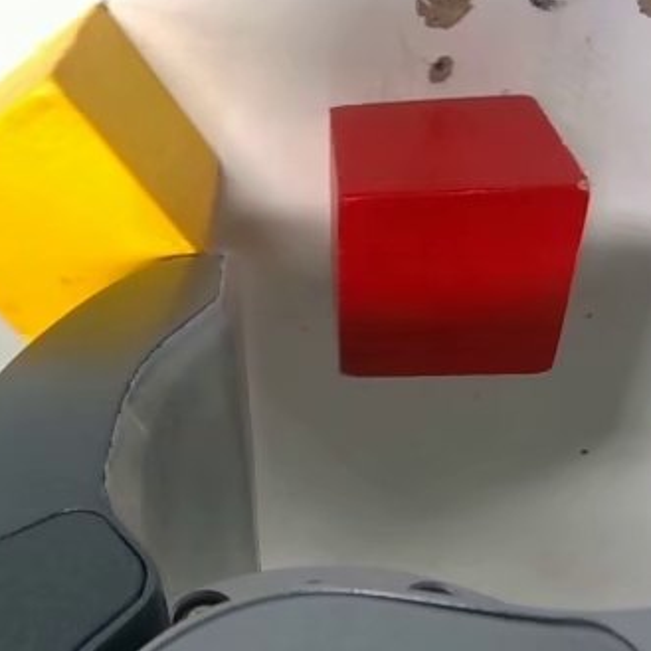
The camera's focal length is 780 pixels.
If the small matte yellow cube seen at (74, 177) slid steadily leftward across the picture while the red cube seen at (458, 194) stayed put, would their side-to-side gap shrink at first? no
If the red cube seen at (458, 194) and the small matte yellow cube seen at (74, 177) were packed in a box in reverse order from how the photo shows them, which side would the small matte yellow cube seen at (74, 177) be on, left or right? right
